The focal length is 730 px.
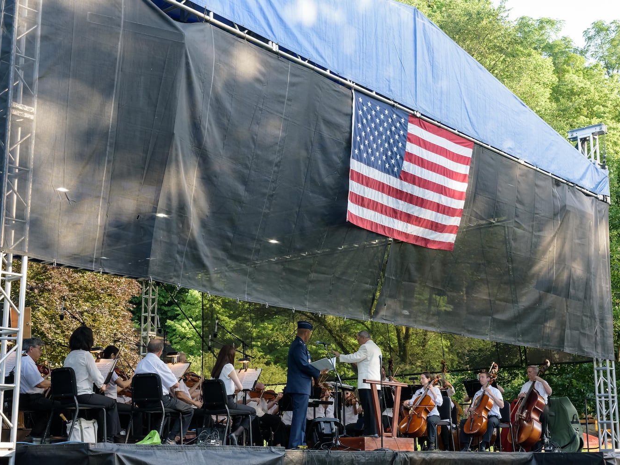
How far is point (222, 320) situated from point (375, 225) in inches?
240

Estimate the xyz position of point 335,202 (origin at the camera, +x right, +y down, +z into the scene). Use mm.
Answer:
(380, -438, 10839)

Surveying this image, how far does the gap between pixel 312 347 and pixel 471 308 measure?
7430mm

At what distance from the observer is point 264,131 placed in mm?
9947

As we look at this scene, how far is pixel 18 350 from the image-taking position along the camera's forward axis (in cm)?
689

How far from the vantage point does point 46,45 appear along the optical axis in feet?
24.7

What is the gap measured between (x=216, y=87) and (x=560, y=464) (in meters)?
8.50

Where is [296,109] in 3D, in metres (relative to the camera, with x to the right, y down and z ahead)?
(-0.18, -1.75, 10.40)

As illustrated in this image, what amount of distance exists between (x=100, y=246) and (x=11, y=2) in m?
2.59

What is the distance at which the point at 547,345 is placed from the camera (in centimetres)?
1476

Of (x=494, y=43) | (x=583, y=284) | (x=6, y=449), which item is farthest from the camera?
(x=494, y=43)

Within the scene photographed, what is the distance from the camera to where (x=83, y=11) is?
25.9ft

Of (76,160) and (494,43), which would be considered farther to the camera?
(494,43)

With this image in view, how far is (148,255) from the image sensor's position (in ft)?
27.2

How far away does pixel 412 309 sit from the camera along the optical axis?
12.2 meters

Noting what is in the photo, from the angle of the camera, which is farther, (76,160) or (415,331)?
(415,331)

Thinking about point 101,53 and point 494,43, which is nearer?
point 101,53

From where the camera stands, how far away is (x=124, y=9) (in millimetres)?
8265

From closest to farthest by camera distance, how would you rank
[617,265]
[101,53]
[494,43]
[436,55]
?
[101,53]
[436,55]
[617,265]
[494,43]

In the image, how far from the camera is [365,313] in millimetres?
11387

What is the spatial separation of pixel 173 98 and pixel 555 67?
34.9 metres

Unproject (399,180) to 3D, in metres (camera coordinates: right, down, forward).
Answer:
(1.44, -0.84, 11.68)

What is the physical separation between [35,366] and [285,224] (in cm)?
366
